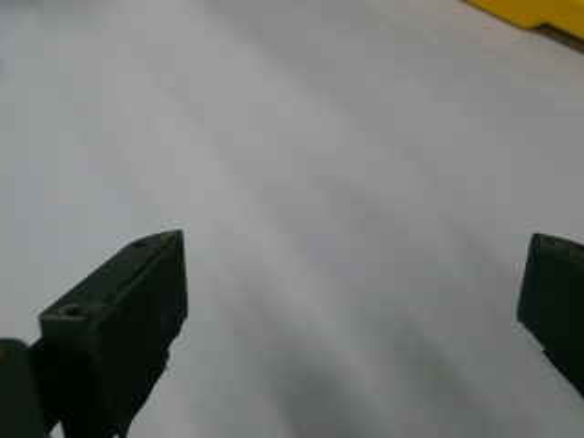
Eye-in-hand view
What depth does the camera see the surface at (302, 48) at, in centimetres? 22 centimetres.
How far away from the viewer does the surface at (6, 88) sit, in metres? 0.22 metres.
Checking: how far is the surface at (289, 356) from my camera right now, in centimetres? 13 centimetres.
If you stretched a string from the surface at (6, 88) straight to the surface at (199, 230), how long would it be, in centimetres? 16 centimetres.
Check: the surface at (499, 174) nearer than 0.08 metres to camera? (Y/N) N.
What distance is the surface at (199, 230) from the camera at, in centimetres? 16 centimetres.
